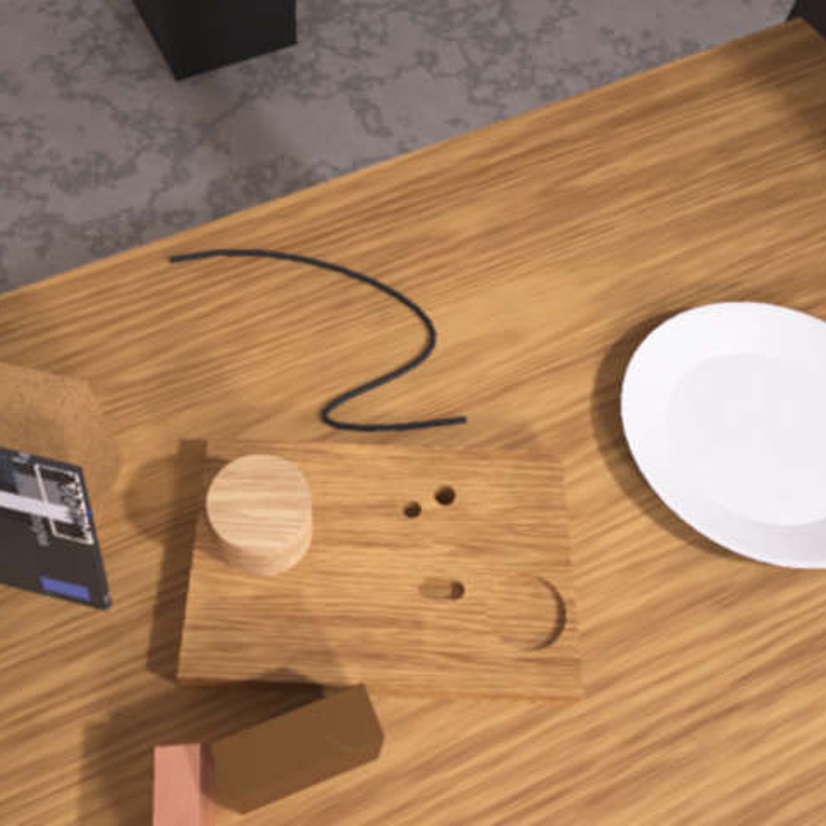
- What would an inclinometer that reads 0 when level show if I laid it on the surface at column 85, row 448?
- approximately 90 deg
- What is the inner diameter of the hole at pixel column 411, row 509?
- approximately 1 centimeter
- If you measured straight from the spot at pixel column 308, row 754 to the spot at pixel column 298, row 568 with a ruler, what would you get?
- approximately 11 centimeters
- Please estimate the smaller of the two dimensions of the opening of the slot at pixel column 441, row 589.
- approximately 1 centimeter
